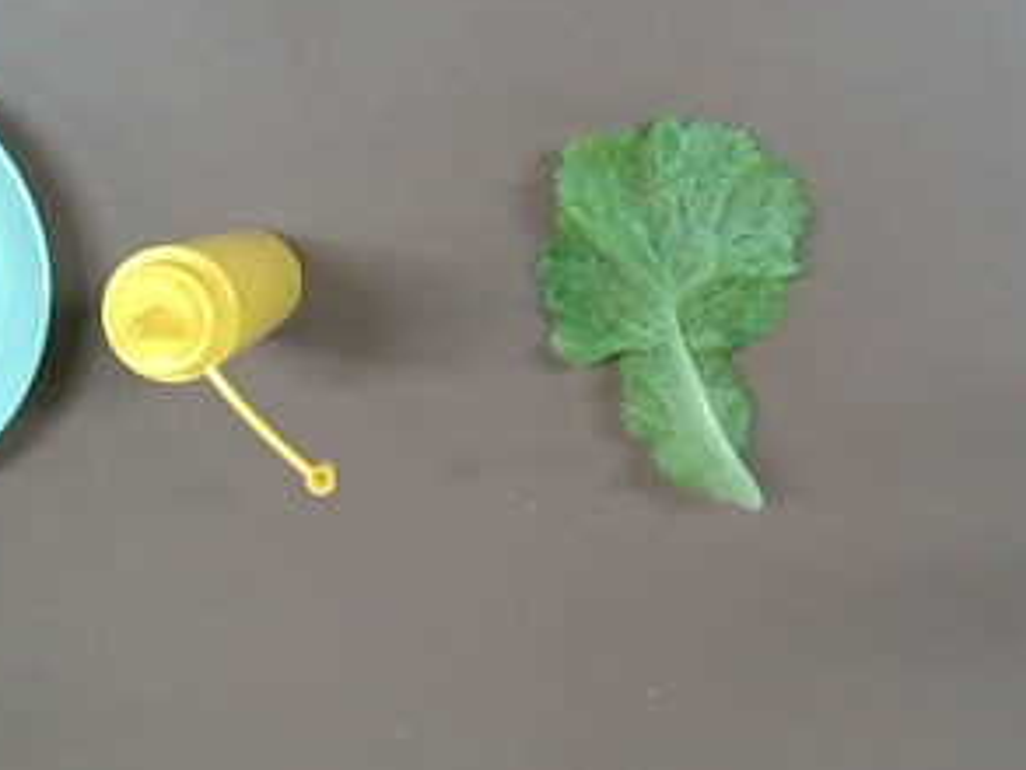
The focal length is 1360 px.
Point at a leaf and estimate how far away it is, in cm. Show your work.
Position in the image: (667, 267)
Edges: (641, 443), (693, 122)
Apparent size = sqrt((693 - 641)**2 + (443 - 122)**2) = 325 px
Actual size ~ 14.1 cm
Distance from the camera = focal length * actual size / apparent size = 1360 * 14.1 / 325 = 59.0 cm
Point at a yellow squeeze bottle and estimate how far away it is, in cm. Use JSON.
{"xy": [183, 306], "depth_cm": 45.5}
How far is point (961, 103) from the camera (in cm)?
58.9
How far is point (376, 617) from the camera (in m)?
0.633
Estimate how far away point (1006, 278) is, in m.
0.602
